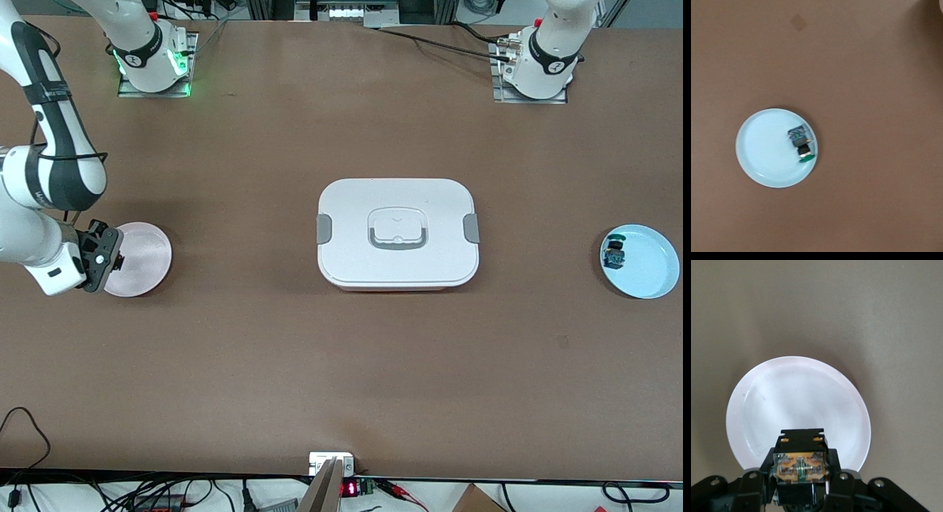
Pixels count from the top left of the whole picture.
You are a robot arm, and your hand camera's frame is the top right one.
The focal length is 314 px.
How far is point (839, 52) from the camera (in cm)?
65.8
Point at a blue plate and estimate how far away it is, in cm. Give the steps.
Pixel: (767, 155)
Edge pixels: (735, 148), (817, 148)
Span in pixels = 817 - 735 = 82 px
Physical span ≈ 18.6 cm
Depth = focal length * physical span / span in pixels = 314 * 18.6 / 82 = 71.2 cm
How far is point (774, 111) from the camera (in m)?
0.69
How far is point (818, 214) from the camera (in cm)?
75.8
